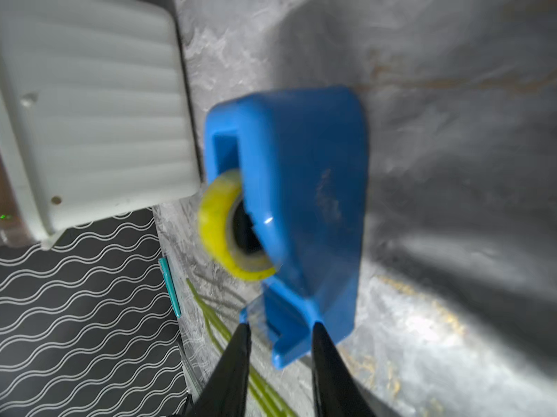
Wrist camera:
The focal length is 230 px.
1. In this picture, how far from the camera is the point at (194, 173)? (in cm)
24.2 cm
2. Tell me the distance from the camera to the point at (126, 377). (in cm)
64.5 cm
3. How far from the camera would you say the point at (454, 131) is? (in cm)
7.1 cm
4. Estimate the camera's range to the point at (143, 119). (in cm)
20.6 cm
5. Let me know the depth of the point at (470, 29). (in cm)
6.4 cm
6. Depth estimate for the point at (319, 181), please. (in cm)
8.4 cm
7. i need the depth for the point at (318, 251)
(in cm)
9.2 cm
8. Give the 3D distance separating the point at (318, 251) and the point at (143, 119). (in cm)
19.7 cm
